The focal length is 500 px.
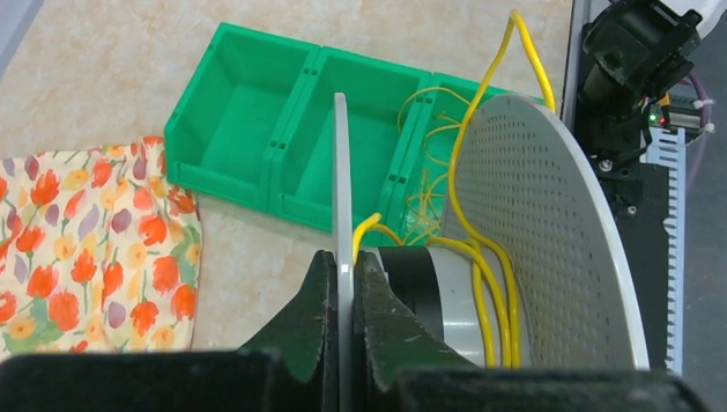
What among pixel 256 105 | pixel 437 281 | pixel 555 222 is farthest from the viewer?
pixel 256 105

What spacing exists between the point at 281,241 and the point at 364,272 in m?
0.42

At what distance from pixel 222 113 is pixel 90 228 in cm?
19.4

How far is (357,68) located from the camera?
52.2 cm

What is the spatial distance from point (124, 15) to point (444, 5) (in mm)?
428

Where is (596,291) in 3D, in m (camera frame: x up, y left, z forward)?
(-0.020, -0.056, 0.121)

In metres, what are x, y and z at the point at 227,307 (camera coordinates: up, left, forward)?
(-0.104, 0.142, 0.515)

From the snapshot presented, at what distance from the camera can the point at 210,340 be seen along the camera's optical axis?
505 mm

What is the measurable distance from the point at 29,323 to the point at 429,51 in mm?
538

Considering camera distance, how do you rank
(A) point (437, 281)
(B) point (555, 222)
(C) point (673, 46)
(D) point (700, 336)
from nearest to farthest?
(B) point (555, 222)
(A) point (437, 281)
(C) point (673, 46)
(D) point (700, 336)

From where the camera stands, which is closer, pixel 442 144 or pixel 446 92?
pixel 446 92

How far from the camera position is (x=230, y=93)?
0.60 metres

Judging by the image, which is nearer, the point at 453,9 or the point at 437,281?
the point at 437,281

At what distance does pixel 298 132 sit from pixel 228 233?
138 mm

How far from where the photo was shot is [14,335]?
497mm

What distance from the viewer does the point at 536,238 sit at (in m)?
0.15

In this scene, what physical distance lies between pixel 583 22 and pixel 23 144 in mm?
702

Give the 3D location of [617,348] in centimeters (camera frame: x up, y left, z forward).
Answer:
(-3.2, -5.7, 11.3)

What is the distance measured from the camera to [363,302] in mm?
102

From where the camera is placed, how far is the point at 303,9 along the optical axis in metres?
0.64

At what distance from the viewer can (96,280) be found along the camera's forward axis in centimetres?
51.6

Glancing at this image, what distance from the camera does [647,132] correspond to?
54.1cm

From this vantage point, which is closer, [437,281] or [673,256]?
[437,281]
